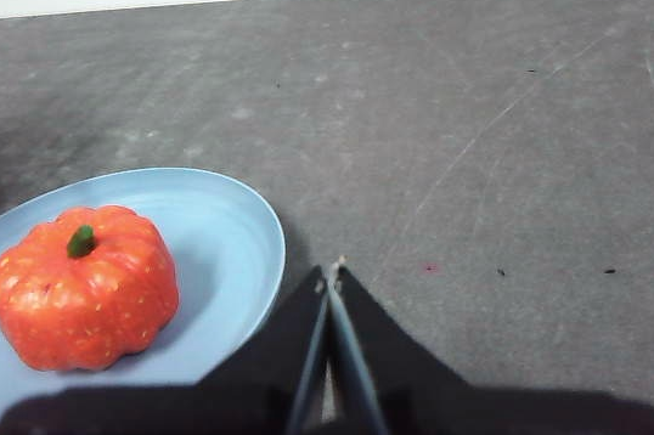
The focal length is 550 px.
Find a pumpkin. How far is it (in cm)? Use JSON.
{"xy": [85, 287], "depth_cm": 23.7}
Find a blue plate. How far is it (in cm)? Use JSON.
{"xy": [229, 236], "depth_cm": 33.0}
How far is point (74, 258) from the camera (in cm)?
24.8
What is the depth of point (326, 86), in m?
0.500
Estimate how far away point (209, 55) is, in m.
0.601
